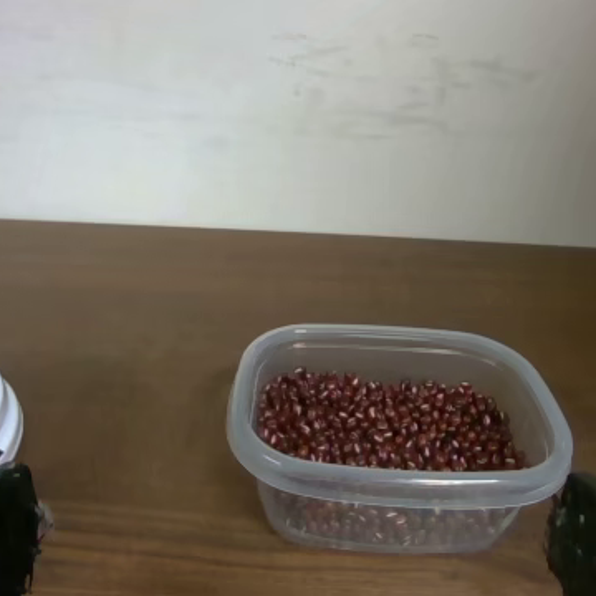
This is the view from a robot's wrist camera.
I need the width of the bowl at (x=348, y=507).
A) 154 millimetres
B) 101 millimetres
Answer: A
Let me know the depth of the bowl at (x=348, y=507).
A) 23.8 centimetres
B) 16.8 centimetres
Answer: A
